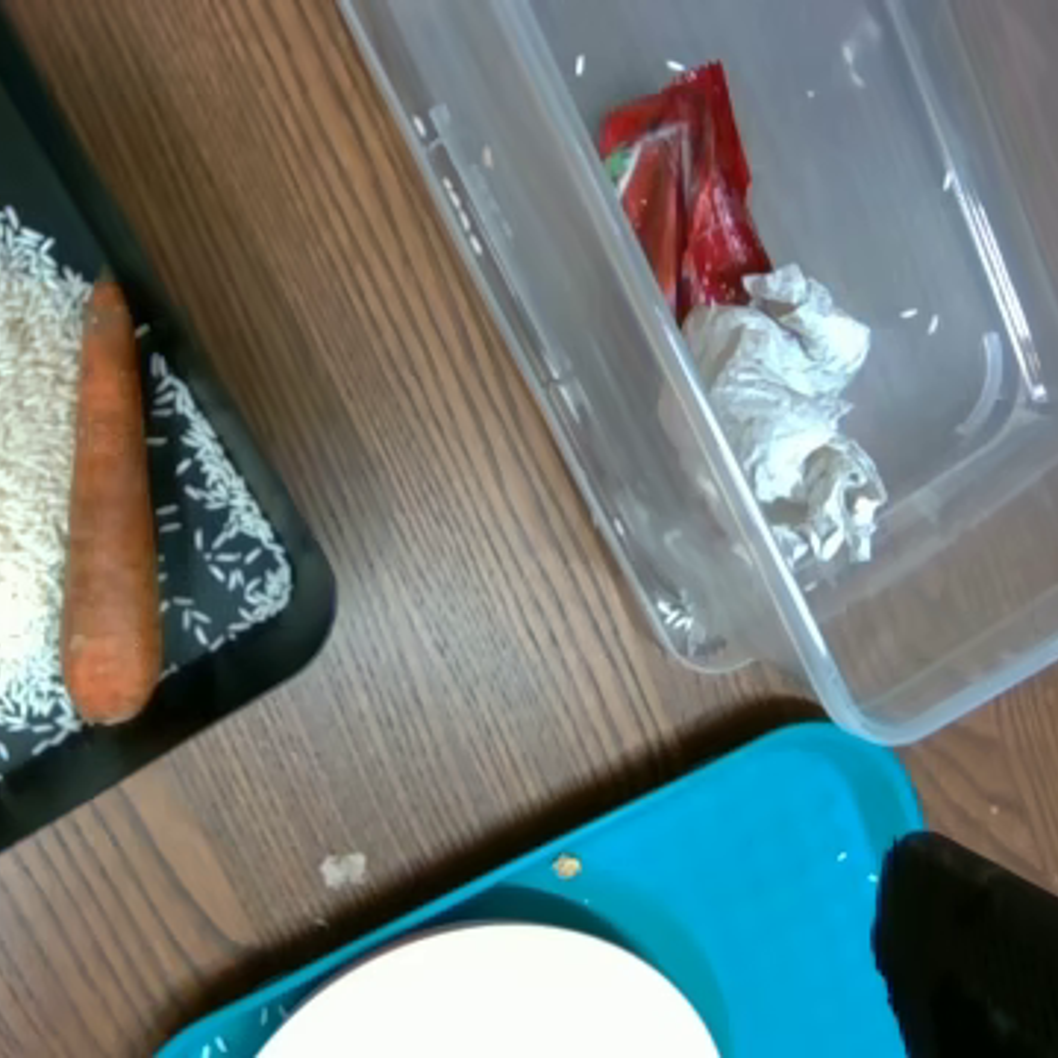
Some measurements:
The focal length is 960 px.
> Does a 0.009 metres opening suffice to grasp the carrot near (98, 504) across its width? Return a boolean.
False
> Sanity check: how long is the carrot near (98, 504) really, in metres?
0.126 metres
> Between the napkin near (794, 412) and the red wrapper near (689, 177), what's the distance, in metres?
0.084 metres
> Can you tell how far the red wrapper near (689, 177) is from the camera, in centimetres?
29.0 centimetres
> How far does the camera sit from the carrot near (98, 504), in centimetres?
26.8 centimetres
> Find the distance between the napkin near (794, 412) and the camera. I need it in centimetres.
25.8 centimetres
